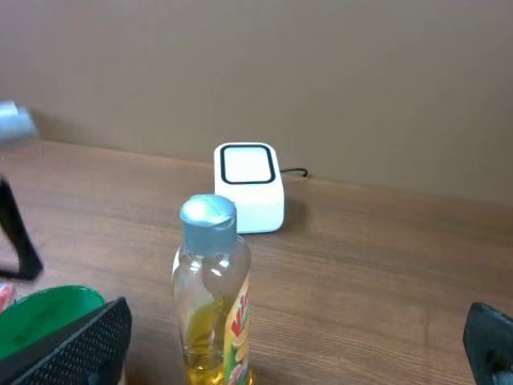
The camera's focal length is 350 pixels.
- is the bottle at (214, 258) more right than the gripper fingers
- no
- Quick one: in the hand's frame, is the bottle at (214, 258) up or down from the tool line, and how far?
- It's 1.8 inches down.
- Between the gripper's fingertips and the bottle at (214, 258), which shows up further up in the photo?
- In the photo, the bottle at (214, 258) appears further up.
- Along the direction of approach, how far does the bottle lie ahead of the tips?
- Something like 3.6 inches.
